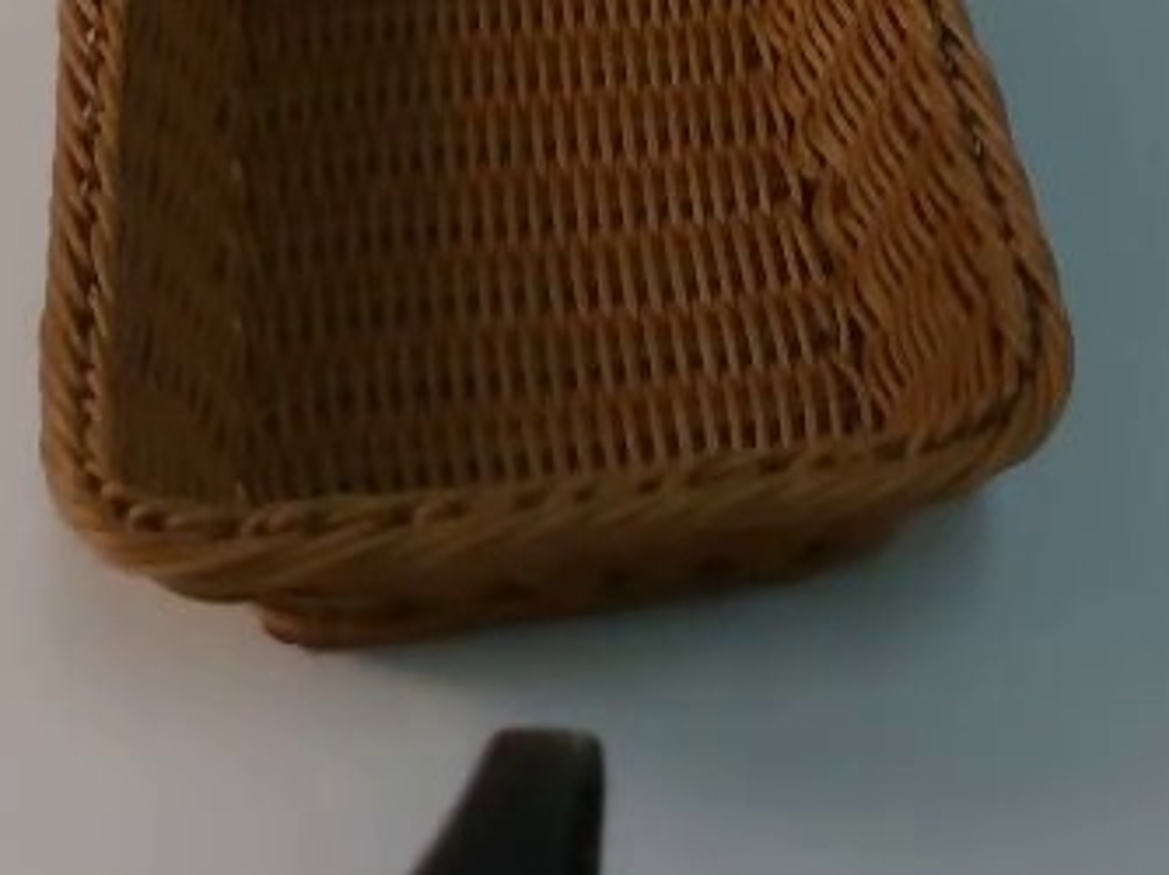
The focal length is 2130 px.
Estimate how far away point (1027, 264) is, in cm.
41.2
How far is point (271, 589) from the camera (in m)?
0.382
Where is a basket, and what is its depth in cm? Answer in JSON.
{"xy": [544, 232], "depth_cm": 50.3}
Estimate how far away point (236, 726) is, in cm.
42.5
